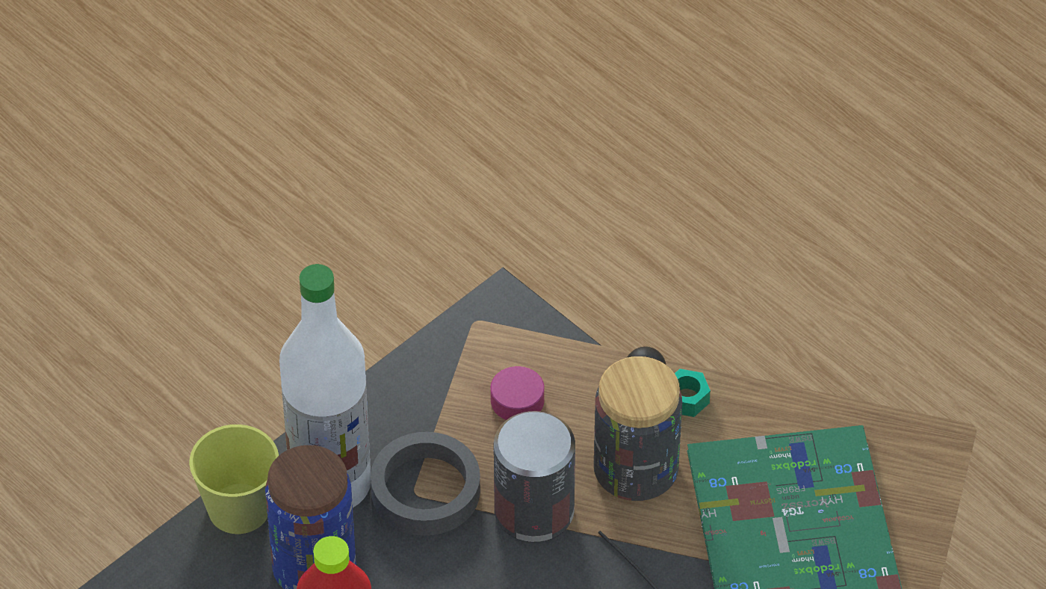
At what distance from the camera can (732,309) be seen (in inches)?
184.61

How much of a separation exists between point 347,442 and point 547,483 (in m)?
0.186

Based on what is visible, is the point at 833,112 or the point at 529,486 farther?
the point at 833,112

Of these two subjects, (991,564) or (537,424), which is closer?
(537,424)

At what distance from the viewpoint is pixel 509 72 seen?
4.939 m

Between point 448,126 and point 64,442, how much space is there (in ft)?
2.251

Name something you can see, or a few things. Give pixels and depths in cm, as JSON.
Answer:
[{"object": "bottle", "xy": [326, 382], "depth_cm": 332.7}]

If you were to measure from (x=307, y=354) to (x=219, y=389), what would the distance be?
1309 millimetres

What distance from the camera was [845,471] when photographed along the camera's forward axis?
349.2 centimetres

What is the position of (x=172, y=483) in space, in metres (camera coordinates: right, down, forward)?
(-0.422, 0.227, 4.522)

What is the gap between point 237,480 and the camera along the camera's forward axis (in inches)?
137.37

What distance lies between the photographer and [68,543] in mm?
4467

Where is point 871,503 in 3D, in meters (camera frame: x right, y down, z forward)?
(0.322, 0.193, 3.469)

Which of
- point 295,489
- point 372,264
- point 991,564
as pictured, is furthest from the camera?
point 372,264

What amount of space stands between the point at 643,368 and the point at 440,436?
214 millimetres

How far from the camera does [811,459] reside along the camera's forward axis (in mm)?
3501

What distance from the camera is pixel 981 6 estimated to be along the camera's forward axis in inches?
197.35

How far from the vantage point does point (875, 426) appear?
11.607 feet
